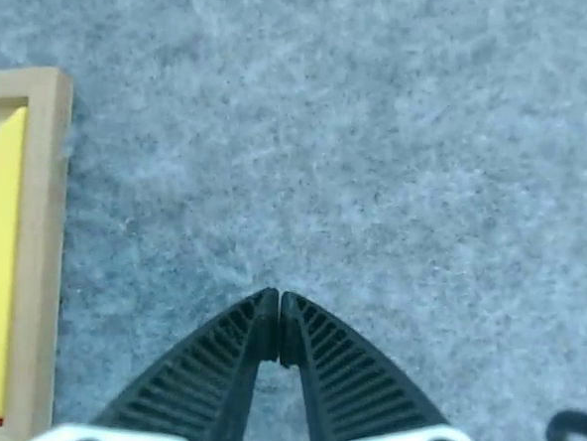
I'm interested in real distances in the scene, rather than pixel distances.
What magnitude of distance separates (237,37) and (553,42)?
10.3cm

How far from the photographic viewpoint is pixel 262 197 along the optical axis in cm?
14.3

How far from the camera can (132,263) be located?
145mm

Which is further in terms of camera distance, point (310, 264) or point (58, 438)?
point (310, 264)

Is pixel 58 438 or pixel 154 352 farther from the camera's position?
pixel 154 352

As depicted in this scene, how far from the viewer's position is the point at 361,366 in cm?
9.4

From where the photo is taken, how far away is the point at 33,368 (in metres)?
0.135

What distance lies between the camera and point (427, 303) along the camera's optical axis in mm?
133

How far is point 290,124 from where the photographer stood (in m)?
0.145

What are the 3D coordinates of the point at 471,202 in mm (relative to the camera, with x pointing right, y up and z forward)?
(55, 6, 136)

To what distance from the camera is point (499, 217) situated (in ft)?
0.441

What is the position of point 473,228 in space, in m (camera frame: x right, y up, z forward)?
(0.055, -0.003, 0.135)

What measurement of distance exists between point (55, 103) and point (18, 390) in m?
0.089

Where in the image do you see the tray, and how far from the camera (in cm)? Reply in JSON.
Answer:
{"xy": [44, 227], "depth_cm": 14.1}

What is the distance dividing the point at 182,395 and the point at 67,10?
0.144 metres

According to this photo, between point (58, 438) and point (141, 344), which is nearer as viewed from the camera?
point (58, 438)

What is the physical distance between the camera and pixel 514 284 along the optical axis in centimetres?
13.1

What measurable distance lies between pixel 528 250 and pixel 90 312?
13.6cm
